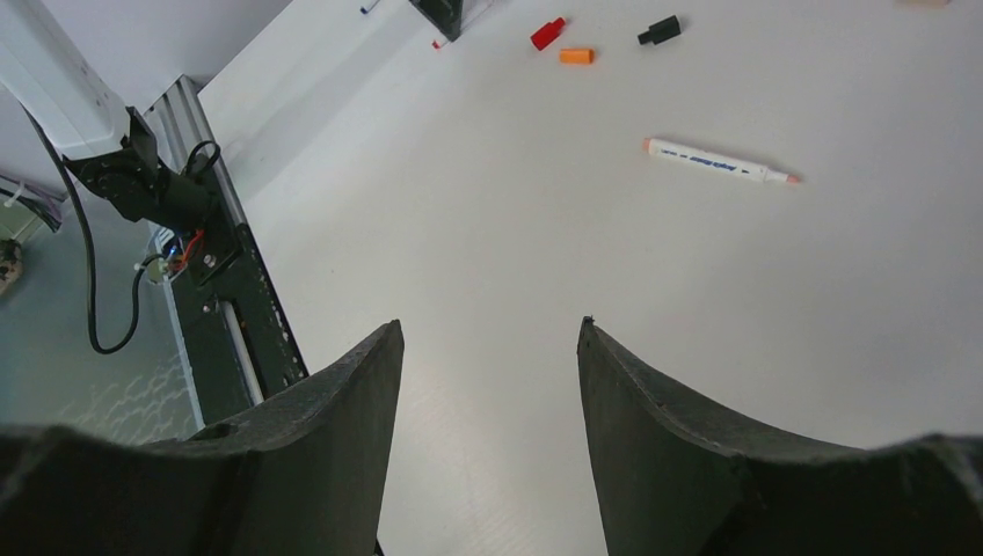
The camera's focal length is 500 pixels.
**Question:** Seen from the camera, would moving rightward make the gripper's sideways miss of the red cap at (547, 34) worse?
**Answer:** no

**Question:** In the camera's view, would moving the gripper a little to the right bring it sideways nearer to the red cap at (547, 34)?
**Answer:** yes

